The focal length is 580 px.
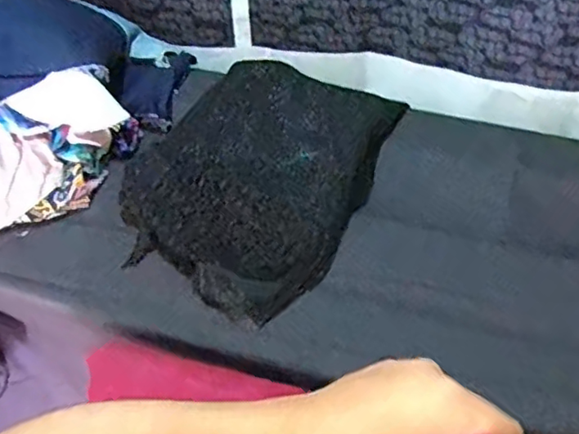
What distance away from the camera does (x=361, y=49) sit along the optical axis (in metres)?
1.05

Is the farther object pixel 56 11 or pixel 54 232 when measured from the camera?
pixel 56 11

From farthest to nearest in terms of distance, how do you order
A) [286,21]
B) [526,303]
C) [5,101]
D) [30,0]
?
[286,21] → [30,0] → [5,101] → [526,303]

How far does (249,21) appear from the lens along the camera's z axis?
1063 mm

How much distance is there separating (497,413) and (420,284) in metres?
0.39

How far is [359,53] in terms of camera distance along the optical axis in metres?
1.05

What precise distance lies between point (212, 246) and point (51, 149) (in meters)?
0.26

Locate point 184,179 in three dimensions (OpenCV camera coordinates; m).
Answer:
(-0.125, -0.045, 0.696)

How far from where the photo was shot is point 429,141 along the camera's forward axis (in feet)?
2.66

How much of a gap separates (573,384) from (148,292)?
446mm

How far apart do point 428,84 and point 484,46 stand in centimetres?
11.9

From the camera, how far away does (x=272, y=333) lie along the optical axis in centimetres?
60.8

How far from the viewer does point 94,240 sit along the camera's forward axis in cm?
67.8

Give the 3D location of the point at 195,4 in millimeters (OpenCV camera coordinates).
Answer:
(-166, -377, 1035)

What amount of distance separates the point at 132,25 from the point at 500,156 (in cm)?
66.6

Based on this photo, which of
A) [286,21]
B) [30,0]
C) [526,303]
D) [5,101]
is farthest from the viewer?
[286,21]

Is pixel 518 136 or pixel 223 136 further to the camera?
pixel 518 136

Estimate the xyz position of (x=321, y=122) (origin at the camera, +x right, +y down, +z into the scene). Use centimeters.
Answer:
(4.4, -12.9, 78.7)

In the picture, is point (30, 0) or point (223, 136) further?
point (30, 0)

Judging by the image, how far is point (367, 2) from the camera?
3.247 feet

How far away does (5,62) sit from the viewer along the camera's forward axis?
28.51 inches

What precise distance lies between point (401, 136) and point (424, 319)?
0.29 m

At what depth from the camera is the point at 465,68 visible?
100.1 cm
